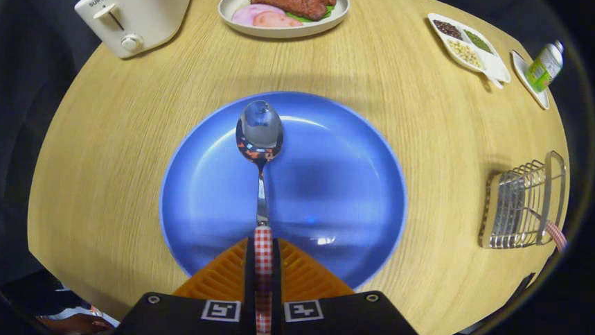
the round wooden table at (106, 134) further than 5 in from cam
Yes.
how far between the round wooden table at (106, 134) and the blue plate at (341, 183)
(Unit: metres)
0.284 m.
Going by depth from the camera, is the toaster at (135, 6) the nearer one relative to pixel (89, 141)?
Yes.
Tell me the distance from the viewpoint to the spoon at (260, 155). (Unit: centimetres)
17.0 cm.
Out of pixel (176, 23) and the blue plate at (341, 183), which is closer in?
The blue plate at (341, 183).
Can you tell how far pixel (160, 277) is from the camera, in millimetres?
167 mm.
